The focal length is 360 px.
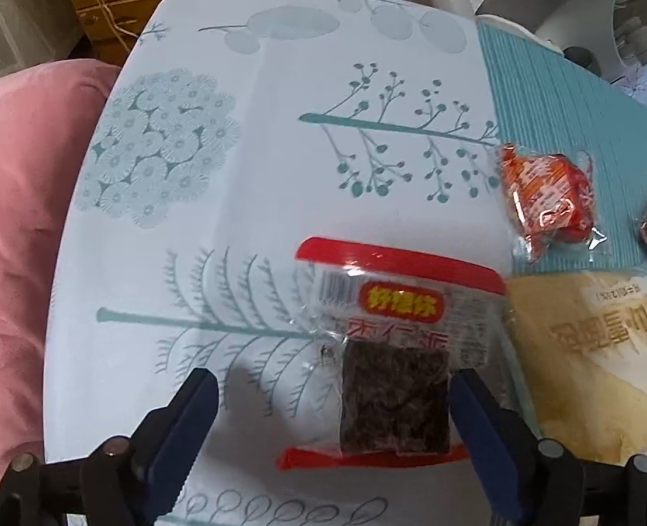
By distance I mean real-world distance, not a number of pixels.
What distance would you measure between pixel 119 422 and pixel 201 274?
71 millimetres

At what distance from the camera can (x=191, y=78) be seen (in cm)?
16.1

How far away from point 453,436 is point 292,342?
71mm

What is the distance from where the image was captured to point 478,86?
181 millimetres

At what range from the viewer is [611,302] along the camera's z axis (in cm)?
12.6

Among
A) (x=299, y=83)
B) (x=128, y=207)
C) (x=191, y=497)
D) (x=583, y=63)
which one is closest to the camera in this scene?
(x=191, y=497)

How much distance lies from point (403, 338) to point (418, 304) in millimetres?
14

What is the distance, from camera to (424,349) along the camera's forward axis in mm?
125

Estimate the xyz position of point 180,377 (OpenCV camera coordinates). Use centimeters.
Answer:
(-5.6, 4.4, 12.7)

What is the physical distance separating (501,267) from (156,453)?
0.154m

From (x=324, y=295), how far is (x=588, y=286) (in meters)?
0.122

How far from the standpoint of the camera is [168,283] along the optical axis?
13.6 cm

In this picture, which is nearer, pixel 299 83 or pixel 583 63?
pixel 299 83

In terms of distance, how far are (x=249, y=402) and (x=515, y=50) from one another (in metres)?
0.274

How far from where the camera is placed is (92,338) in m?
0.126

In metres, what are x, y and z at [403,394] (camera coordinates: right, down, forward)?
(0.028, 0.045, 0.117)

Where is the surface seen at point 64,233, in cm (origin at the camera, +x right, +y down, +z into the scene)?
(-12.1, -1.5, 13.6)

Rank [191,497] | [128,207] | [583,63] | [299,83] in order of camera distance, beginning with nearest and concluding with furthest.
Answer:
[191,497]
[128,207]
[299,83]
[583,63]

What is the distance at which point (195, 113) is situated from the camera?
156 mm

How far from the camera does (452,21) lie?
19.6 centimetres

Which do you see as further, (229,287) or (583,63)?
(583,63)

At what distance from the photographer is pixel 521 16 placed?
28.2 centimetres

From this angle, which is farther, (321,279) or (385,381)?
(321,279)
